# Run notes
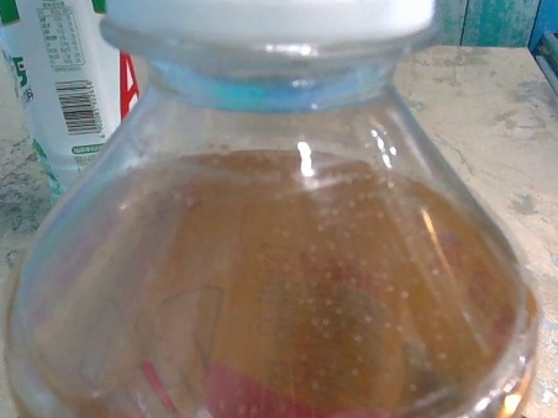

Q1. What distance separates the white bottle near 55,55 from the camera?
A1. 22.4 cm

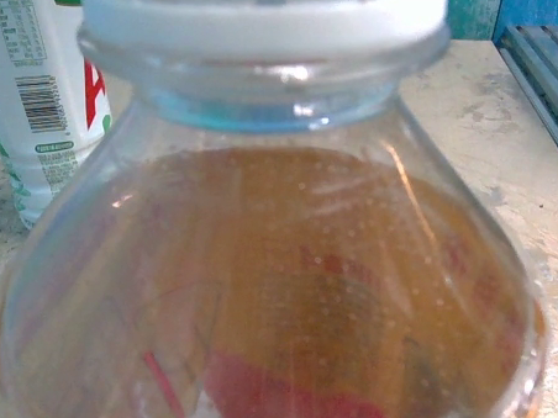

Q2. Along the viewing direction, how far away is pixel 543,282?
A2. 24.7 cm

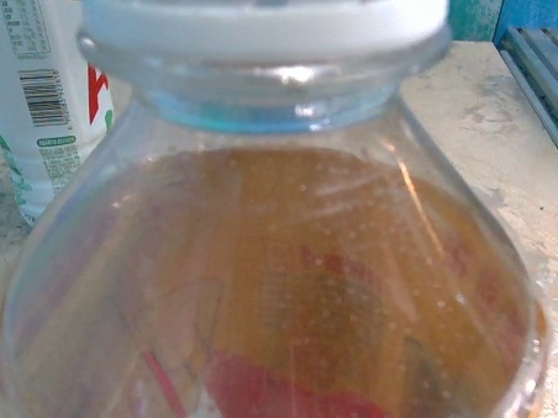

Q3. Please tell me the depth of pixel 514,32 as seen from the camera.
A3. 59.6 cm

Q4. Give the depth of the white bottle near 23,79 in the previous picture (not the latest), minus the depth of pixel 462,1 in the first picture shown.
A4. -37.8 cm

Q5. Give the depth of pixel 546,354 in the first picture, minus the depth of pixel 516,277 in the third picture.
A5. -4.0 cm

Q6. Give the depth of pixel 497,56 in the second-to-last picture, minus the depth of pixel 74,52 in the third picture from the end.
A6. 29.5 cm

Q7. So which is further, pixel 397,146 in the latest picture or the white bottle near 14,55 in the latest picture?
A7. pixel 397,146 in the latest picture

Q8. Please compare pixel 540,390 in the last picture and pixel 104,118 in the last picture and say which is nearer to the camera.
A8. pixel 540,390 in the last picture

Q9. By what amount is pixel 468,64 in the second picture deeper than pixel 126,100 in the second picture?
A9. 7.7 cm

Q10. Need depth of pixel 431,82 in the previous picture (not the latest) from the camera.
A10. 46.6 cm

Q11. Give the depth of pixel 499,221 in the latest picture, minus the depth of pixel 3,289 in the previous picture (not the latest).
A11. 5.6 cm

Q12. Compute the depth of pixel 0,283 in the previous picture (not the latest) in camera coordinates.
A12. 23.8 cm

